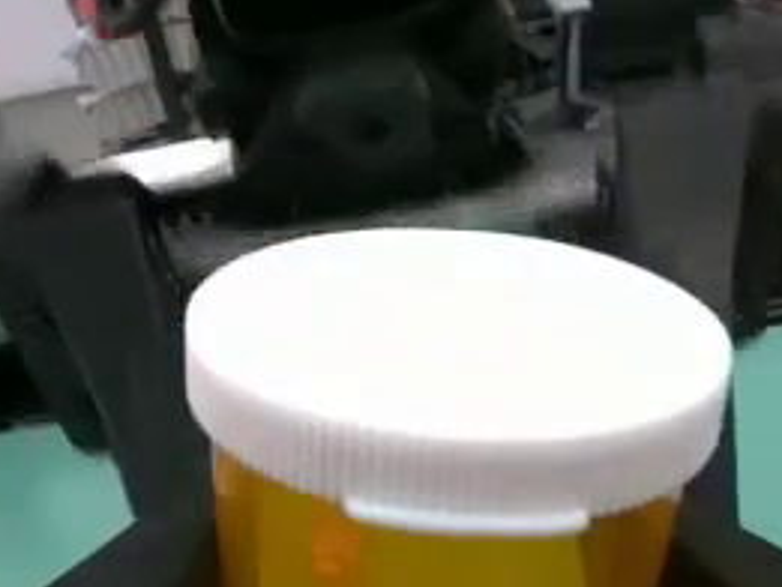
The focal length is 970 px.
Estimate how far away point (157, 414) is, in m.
0.153
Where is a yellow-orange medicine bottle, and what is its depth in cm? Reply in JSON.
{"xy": [453, 384], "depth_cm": 7.1}
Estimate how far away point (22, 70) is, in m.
4.709
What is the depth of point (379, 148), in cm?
17.5
